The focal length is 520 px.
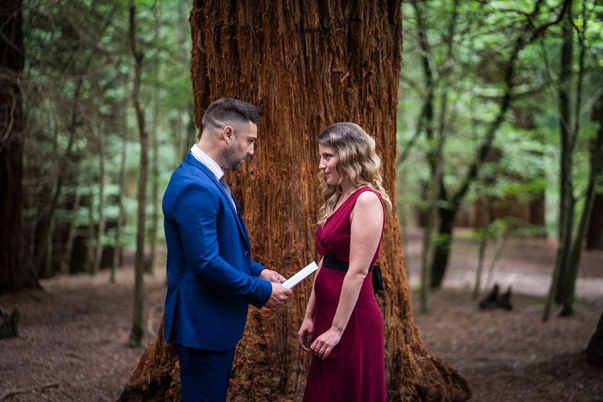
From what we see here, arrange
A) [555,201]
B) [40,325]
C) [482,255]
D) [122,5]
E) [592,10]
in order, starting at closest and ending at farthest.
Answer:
1. [592,10]
2. [40,325]
3. [122,5]
4. [482,255]
5. [555,201]

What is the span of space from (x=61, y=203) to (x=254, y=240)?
12362 millimetres

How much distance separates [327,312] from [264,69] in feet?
6.50

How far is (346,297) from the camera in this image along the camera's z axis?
2922 mm

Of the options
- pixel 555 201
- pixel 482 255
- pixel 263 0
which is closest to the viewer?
pixel 263 0

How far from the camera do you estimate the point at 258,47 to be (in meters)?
4.09

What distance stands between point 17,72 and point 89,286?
21.4 ft

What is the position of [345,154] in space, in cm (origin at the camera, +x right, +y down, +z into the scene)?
(25, -27, 304)

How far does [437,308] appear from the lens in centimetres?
1180

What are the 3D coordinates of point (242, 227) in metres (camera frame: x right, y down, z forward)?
(-0.33, 0.15, 2.96)

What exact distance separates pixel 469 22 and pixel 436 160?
3.48 meters

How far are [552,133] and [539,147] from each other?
3.33ft

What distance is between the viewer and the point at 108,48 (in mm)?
12164

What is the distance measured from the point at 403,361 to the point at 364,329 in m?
1.57

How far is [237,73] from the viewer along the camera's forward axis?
419 cm

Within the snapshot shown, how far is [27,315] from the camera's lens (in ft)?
27.6

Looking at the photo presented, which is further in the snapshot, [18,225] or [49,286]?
[49,286]

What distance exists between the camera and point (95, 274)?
14750mm

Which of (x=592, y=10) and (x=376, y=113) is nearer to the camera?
(x=376, y=113)

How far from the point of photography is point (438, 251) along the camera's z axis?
45.7 ft

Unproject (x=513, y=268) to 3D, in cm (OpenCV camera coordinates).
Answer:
(760, 242, 1875)

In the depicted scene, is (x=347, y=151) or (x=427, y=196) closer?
(x=347, y=151)

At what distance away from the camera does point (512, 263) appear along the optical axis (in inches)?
781
